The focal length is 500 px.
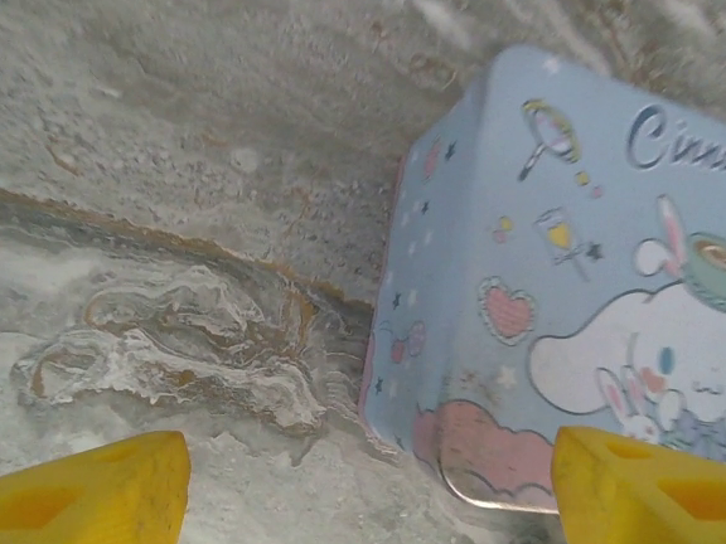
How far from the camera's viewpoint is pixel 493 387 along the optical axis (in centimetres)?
12.8

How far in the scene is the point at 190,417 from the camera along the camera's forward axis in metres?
0.174

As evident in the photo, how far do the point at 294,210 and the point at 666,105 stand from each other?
0.133m

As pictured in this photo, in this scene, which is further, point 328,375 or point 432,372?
point 328,375

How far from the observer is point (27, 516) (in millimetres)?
71

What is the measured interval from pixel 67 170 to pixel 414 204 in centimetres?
12.3

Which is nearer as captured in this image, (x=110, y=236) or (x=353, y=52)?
(x=110, y=236)

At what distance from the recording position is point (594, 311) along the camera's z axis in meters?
0.141

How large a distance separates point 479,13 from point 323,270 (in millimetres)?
146

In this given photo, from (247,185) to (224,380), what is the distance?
0.242 feet

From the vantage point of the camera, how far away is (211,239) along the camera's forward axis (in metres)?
0.184

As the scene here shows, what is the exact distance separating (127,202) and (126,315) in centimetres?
4.1

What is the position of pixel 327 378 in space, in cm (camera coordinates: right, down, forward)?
(-1.4, 4.1, 19.0)

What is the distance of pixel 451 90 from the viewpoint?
223 mm

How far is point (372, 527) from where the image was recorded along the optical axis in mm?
189

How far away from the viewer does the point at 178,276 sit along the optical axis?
0.586ft

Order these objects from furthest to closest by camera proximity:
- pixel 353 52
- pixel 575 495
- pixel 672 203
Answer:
pixel 353 52
pixel 672 203
pixel 575 495

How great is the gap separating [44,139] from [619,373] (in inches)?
7.94

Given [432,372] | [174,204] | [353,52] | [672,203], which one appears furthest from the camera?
[353,52]

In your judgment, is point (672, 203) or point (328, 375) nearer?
point (672, 203)

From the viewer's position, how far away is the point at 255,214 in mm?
190

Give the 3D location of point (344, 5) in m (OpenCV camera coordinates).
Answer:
(-0.008, -0.115, 0.212)

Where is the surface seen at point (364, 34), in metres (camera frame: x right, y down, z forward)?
(0.001, -0.103, 0.213)
